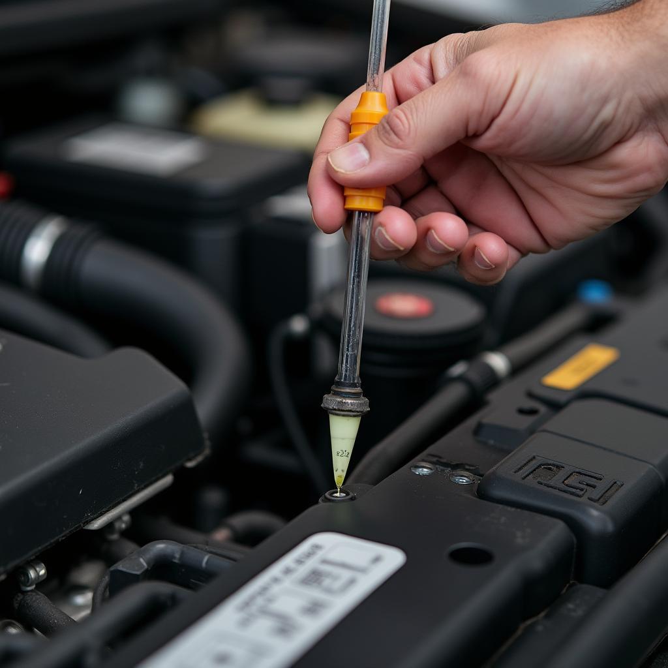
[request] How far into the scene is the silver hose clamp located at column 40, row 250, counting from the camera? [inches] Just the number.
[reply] 29.4
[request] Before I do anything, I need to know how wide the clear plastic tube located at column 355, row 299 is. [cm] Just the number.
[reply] 0.7
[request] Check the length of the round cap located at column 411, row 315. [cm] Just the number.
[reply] 7.5
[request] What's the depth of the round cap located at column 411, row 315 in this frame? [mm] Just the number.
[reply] 705
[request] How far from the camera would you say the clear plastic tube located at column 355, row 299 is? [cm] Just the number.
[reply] 56.3
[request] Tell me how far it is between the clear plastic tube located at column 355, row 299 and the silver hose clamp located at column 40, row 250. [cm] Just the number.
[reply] 24.4
